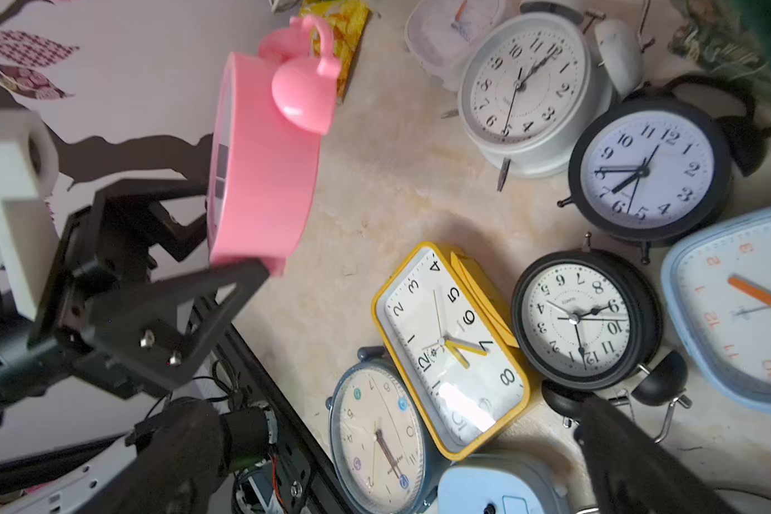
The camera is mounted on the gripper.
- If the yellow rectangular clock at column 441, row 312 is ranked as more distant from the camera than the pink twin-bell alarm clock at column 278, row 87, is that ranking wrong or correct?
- correct
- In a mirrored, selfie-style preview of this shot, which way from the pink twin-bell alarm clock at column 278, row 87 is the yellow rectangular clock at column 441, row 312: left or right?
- left
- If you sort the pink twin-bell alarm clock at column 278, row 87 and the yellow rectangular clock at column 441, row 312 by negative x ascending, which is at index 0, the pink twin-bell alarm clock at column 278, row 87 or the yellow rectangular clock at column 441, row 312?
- the yellow rectangular clock
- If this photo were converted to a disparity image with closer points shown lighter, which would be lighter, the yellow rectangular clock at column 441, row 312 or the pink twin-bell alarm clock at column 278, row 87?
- the pink twin-bell alarm clock
